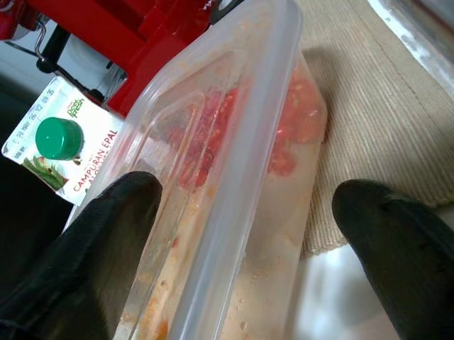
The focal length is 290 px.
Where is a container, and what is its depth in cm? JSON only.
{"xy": [188, 139], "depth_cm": 13.6}
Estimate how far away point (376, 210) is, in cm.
7.8
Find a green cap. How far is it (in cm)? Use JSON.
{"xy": [59, 138], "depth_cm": 20.2}
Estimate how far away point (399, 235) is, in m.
0.070
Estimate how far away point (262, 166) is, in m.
0.076
